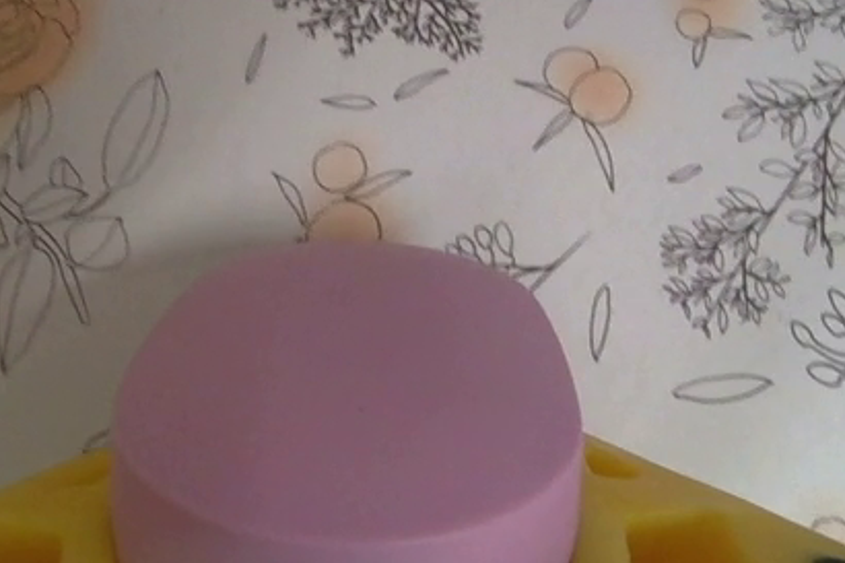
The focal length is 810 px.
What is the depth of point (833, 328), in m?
0.115
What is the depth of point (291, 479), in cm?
6.3
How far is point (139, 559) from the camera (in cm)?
6.4
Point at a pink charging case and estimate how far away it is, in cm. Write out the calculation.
Position in the image: (347, 436)
Endpoints: (114, 460), (580, 460)
Apparent span = 580 − 114 = 466 px
Actual span ≈ 4.0 cm
Distance = focal length × actual span / apparent span = 810 × 4.0 / 466 = 7.0 cm
